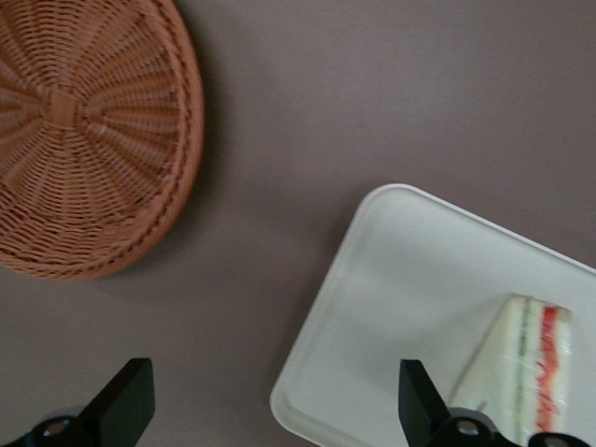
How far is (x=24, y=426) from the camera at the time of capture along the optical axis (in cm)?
48.9

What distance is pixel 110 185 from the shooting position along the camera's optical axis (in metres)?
0.39

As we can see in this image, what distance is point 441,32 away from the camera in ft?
1.06

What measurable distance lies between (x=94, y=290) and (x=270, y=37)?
0.30 meters

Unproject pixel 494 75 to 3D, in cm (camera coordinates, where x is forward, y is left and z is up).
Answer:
(32.2, -15.4, 11.6)

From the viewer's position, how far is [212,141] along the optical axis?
37.6 cm

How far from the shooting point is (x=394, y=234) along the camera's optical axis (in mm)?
360

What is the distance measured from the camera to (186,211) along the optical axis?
0.39m

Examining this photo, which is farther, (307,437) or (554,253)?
(307,437)

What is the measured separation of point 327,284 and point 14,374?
0.38m

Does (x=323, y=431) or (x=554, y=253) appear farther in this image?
(x=323, y=431)

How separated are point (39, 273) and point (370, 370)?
31.3cm

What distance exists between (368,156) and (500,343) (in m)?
0.19

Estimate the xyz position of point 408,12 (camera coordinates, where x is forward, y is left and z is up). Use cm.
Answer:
(32.6, -8.7, 16.6)

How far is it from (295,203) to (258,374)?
0.18m

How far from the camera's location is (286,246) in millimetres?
383

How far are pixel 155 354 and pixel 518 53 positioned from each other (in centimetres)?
43.1

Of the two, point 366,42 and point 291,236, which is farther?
point 291,236

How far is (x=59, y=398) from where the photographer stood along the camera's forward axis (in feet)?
1.54

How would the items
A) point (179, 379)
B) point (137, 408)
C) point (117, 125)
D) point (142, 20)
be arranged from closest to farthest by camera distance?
1. point (137, 408)
2. point (142, 20)
3. point (117, 125)
4. point (179, 379)

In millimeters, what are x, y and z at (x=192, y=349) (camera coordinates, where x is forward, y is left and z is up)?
(424, 107, -129)

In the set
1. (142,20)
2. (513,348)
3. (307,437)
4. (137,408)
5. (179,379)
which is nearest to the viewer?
(137,408)

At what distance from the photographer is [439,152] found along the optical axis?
341mm
